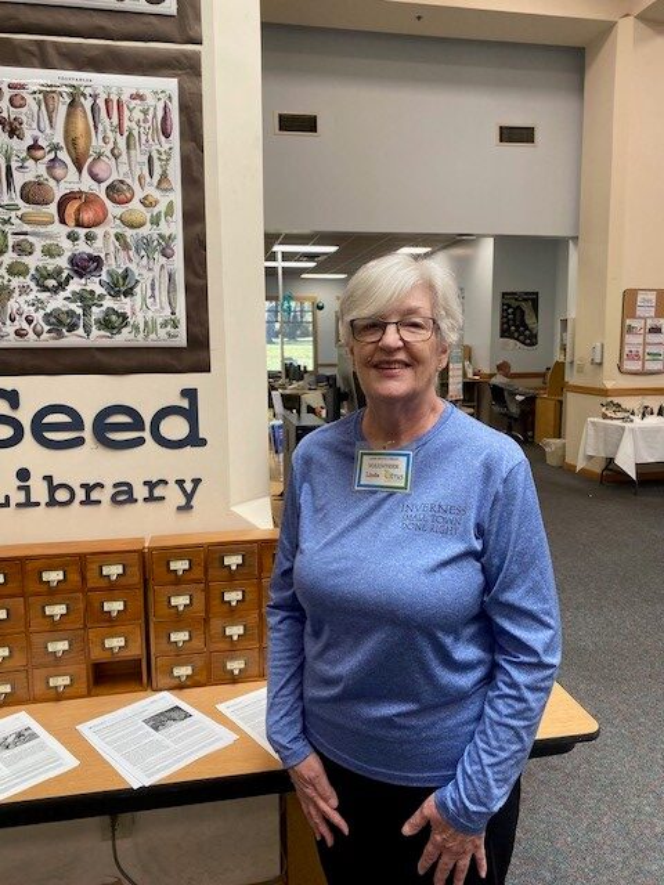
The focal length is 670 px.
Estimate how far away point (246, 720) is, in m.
1.574
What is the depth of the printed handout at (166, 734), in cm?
147.3
